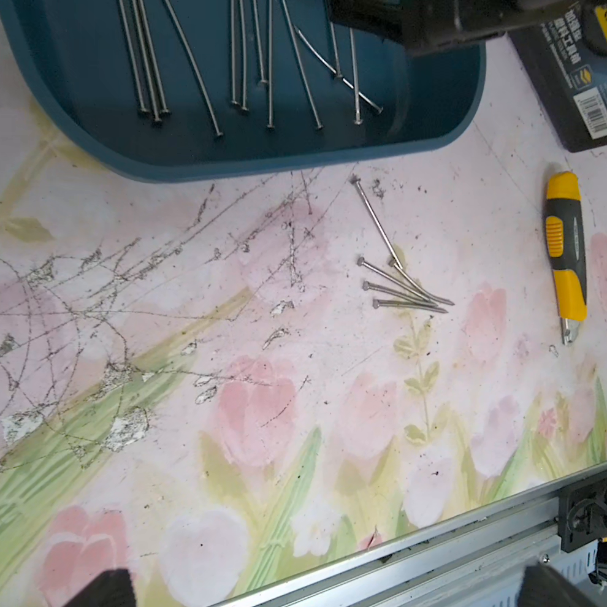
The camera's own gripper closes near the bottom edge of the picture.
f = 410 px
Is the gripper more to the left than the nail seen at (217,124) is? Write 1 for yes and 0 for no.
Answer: 0
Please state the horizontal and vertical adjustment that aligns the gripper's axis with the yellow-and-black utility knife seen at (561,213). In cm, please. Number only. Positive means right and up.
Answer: +21.2, +3.0
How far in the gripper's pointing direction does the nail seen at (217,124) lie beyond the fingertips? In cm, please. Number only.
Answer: 21.4
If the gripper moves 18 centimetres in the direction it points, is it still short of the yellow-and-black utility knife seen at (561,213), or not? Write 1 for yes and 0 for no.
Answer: 1
